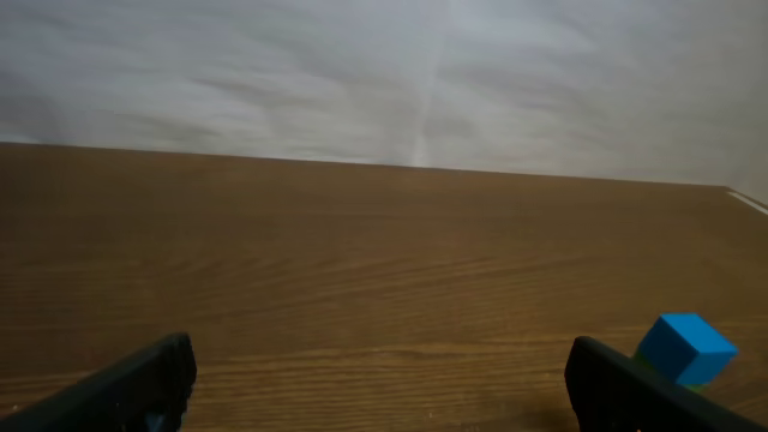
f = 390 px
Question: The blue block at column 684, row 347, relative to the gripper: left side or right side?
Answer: From the hand's current position, the blue block at column 684, row 347 is to the right.

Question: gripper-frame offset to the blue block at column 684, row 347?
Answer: Using the gripper's own axes, the move from the fingertips to the blue block at column 684, row 347 is 16.4 centimeters right, 8.4 centimeters down and 9.8 centimeters forward.

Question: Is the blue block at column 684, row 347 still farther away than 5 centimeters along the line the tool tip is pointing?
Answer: yes

